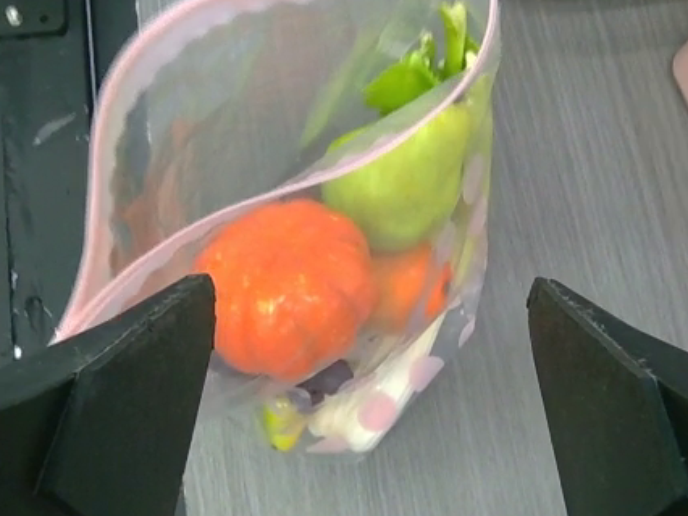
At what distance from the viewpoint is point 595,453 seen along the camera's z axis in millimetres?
105

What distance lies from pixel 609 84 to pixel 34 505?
52.7 centimetres

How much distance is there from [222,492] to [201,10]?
34.4 cm

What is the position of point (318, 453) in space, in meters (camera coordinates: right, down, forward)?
(-0.017, 0.135, 0.447)

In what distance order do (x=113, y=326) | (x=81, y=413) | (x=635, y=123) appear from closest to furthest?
1. (x=81, y=413)
2. (x=113, y=326)
3. (x=635, y=123)

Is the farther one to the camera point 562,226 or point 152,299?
point 562,226

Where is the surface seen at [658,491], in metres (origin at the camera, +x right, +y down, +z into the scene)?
(0.041, 0.030, 0.081)

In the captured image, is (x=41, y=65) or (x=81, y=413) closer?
(x=81, y=413)

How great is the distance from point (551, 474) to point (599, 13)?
14.77 inches

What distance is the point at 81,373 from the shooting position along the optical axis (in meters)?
0.090

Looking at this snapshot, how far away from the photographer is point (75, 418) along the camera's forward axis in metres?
0.086

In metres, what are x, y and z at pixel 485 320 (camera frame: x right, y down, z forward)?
(0.105, 0.046, 0.468)

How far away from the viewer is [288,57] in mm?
227

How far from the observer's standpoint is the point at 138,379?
10.7 cm

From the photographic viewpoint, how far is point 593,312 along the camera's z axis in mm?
118

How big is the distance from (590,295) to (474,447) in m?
0.144

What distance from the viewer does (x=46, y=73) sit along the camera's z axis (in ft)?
1.569

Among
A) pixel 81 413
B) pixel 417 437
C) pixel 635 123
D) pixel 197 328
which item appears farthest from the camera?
pixel 635 123

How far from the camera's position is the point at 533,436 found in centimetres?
45.7

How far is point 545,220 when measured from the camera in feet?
1.582

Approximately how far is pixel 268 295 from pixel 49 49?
0.343 meters

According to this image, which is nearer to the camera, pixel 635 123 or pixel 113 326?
pixel 113 326

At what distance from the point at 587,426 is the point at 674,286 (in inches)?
16.89
